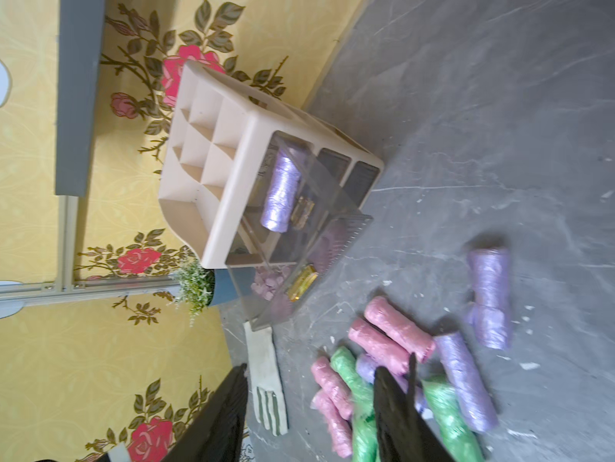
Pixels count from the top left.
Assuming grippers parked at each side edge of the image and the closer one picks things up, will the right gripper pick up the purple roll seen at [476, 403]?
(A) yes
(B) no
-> A
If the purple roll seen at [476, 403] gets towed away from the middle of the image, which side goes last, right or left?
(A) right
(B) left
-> B
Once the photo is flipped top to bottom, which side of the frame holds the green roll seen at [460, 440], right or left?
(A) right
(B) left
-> A
